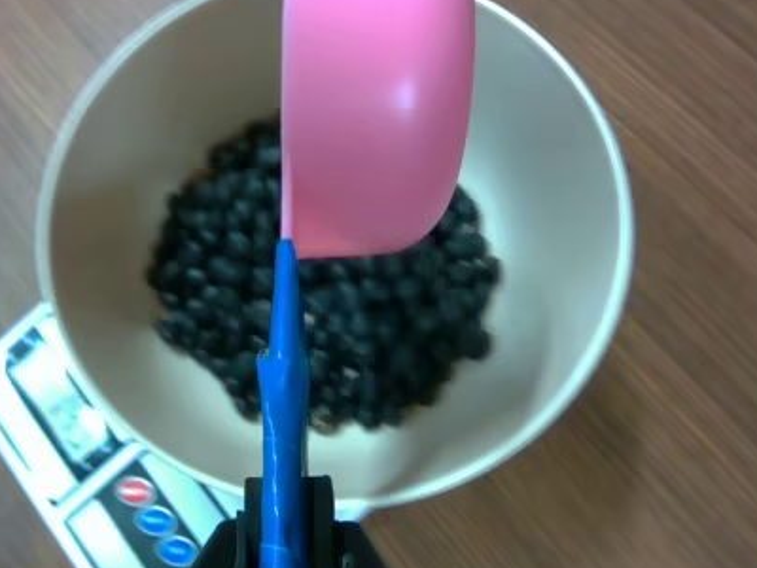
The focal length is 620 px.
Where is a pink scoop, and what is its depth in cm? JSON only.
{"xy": [377, 40], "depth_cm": 11.0}
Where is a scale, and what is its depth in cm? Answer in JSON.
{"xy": [133, 517], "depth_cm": 24.0}
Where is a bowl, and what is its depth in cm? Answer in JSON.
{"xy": [182, 84], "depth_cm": 21.3}
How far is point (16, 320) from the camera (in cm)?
28.6
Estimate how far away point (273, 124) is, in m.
0.241
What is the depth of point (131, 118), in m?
0.205
